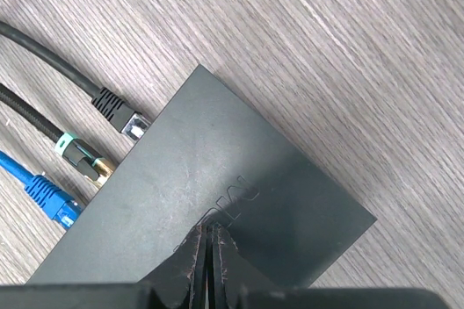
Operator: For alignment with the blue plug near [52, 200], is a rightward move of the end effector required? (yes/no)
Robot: No.
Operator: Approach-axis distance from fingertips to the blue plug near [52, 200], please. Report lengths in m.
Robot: Around 0.026 metres forward.
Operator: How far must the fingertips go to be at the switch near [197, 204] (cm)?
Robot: Something like 1.5 centimetres.
